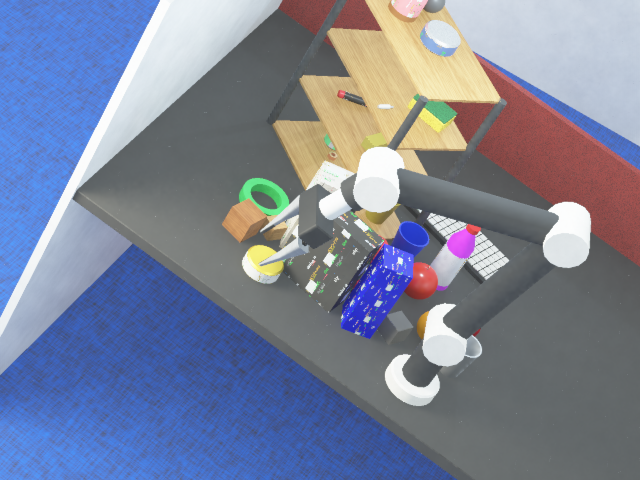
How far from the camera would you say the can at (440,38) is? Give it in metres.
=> About 4.02 m from the camera.
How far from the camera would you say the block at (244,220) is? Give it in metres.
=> About 4.02 m from the camera.
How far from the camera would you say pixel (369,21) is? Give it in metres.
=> About 4.61 m from the camera.
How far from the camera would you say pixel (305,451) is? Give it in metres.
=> About 4.82 m from the camera.
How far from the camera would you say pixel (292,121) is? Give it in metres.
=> About 4.41 m from the camera.
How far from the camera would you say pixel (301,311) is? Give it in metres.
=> About 3.99 m from the camera.
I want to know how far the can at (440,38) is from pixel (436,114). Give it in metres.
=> That's roughly 0.17 m.
